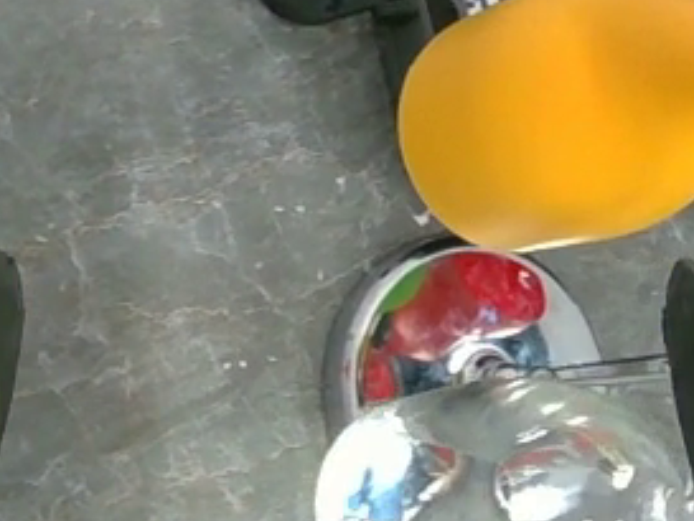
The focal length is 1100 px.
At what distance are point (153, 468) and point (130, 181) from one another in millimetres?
123

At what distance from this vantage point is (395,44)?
20.87 inches

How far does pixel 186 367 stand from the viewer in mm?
480

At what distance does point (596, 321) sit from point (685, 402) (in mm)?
442

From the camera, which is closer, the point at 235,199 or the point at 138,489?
the point at 138,489

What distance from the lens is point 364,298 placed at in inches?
19.82

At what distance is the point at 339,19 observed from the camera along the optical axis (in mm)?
516

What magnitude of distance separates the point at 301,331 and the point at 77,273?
104 millimetres

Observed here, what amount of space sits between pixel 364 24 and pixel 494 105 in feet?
0.864

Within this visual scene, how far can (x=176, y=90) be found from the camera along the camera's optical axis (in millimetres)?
502

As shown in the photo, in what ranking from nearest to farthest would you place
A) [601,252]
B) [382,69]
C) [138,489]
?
1. [138,489]
2. [382,69]
3. [601,252]

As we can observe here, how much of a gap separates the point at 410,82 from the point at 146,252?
0.597 feet

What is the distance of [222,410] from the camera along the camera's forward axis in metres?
0.483

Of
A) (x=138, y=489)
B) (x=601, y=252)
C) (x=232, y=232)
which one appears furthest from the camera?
(x=601, y=252)

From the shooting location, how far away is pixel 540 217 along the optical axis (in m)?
0.311

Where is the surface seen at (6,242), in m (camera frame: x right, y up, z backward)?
(-0.141, 0.008, -0.458)

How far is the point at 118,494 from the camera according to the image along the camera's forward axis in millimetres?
460

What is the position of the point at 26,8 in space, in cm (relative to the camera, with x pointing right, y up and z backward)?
(-14.2, 11.2, -47.9)

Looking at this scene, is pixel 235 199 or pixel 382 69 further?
pixel 382 69

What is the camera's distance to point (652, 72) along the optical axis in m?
0.265

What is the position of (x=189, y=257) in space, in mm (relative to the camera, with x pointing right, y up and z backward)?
(-70, 2, -490)

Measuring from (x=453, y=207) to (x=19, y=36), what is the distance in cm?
23.9
